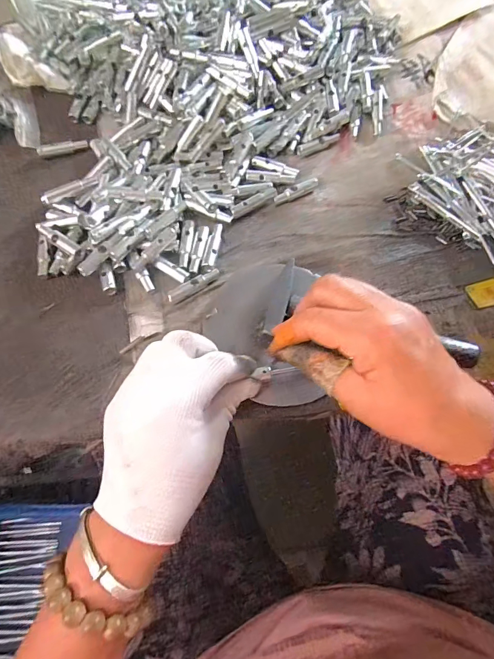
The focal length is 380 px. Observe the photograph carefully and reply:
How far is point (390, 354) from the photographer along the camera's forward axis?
8.60 inches

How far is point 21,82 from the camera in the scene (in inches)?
17.00

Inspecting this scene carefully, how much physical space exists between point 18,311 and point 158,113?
0.835 ft

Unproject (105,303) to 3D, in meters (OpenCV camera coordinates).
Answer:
(-0.126, -0.023, 0.340)

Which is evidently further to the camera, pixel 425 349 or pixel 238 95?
pixel 238 95

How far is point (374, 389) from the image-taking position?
0.230 metres

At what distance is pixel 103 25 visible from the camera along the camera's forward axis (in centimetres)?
44.9

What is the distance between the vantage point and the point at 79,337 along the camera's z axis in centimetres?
32.6

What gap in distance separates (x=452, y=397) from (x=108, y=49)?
50.1 cm

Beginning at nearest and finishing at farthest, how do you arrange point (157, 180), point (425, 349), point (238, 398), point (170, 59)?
1. point (425, 349)
2. point (238, 398)
3. point (157, 180)
4. point (170, 59)

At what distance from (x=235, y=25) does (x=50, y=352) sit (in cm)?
40.6

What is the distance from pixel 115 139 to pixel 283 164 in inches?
6.98

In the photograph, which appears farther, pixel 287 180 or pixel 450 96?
pixel 450 96

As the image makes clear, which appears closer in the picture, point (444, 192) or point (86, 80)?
point (444, 192)

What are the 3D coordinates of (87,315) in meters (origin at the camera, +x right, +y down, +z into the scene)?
(-0.140, -0.012, 0.334)

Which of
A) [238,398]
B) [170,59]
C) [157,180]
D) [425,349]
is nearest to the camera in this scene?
[425,349]

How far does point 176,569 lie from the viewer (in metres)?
0.373

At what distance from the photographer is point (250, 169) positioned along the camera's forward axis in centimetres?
40.1

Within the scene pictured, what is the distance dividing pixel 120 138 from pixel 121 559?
1.258 feet

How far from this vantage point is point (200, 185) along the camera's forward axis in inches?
15.24

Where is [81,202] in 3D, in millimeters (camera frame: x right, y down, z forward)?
(-163, -126, 376)

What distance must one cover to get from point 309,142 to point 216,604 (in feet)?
1.600

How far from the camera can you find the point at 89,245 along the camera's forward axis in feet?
1.124
